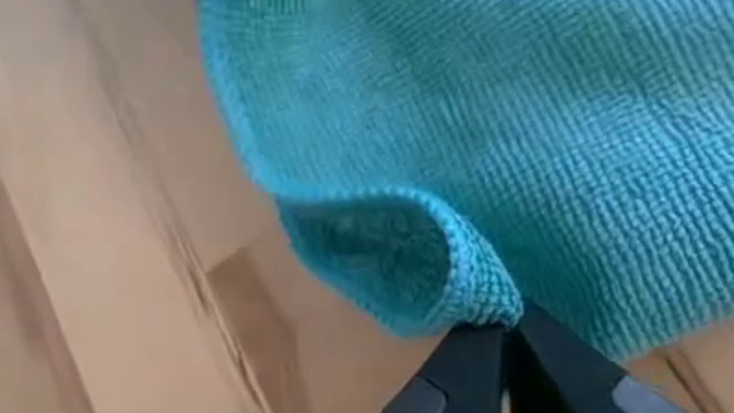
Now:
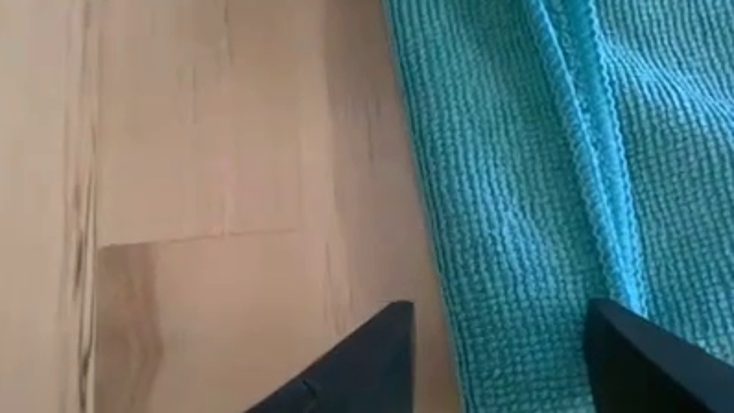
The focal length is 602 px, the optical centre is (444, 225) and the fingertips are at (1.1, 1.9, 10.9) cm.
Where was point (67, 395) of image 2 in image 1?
[241, 396]
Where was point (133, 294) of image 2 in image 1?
[250, 294]
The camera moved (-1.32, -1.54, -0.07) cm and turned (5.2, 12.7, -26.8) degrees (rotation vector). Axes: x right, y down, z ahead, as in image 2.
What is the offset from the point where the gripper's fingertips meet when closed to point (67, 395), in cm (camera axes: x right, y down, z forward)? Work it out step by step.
Match in image 1: (241, 396)
Lens distortion: small
Without the rotation = (241, 396) rotated by (-5.2, -12.7, 26.8) degrees = (-6, 318)
Shift in y = 318 − 395 = -77 px
Pixels from centre = 318 − 225 = 93 px
Depth = (focal length × move down − pixels from centre × move ahead) ÷ shift = (602 × (-1.54) − 93 × (-0.07)) ÷ (-77) = (-927.08 − (-6.51)) ÷ (-77) = -920.57 ÷ (-77) = 12.0 cm
Right of the camera ≈ -7.7 cm
Down from the camera ≈ 3.4 cm
From the fingertips = (right, down, depth) − fingertips = (-7.7, 3.4, 12.0) − (1.1, 1.9, 10.9) = (-8.8, 1.5, 1.1) cm
Between the fingers? no
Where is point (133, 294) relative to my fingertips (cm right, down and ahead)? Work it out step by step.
Match in image 1: (250, 294)
Lens distortion: small
Without the rotation = (250, 294) rotated by (-5.2, -12.7, 26.8) degrees = (66, 219)
Shift in y = 219 − 294 = -75 px
Pixels from centre = 219 − 225 = -6 px
Depth = (focal length × move down − pixels from centre × move ahead) ÷ shift = (602 × (-1.54) − (-6) × (-0.07)) ÷ (-75) = (-927.08 − 0.42) ÷ (-75) = -927.5 ÷ (-75) = 12.4 cm
Right of the camera = (x − centre x) × depth ÷ focal length = (133 − 444) × 12.4 ÷ 602 = -6.4 cm
Down from the camera = (y − centre y) × depth ÷ focal length = (294 − 225) × 12.4 ÷ 602 = 1.4 cm
From the fingertips = (right, down, depth) − fingertips = (-6.4, 1.4, 12.4) − (1.1, 1.9, 10.9) = (-7.5, -0.5, 1.5) cm
Between the fingers? no
